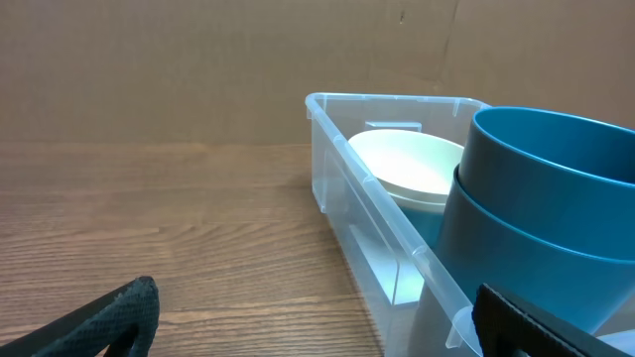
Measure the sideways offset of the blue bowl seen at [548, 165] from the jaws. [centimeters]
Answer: 8.8 centimeters to the right
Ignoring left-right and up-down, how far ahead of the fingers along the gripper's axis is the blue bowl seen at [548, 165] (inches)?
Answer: 1.6 inches
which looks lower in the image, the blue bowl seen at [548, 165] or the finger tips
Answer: the finger tips
